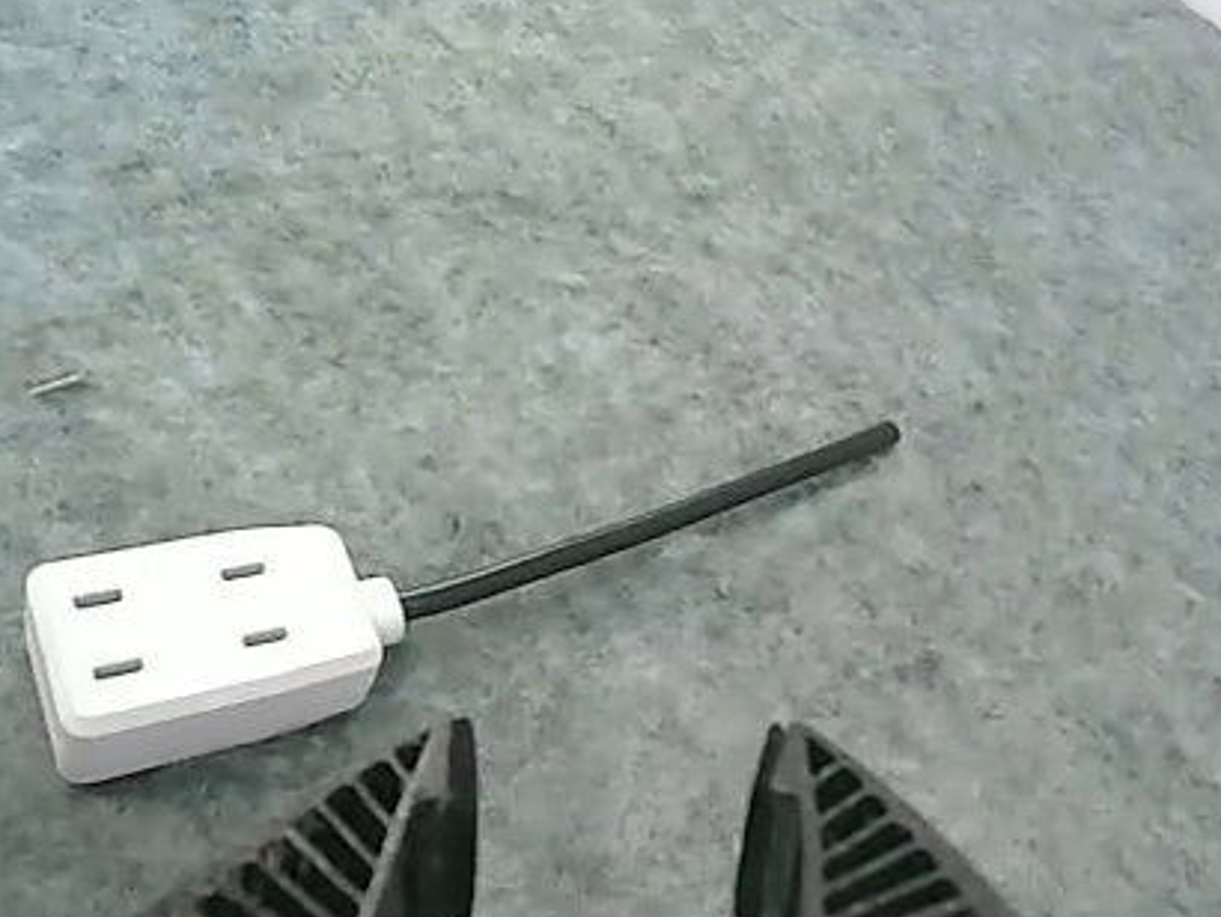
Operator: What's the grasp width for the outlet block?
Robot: 0.033 meters.
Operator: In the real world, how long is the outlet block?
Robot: 0.058 meters.
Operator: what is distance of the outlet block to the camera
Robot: 0.203 meters.
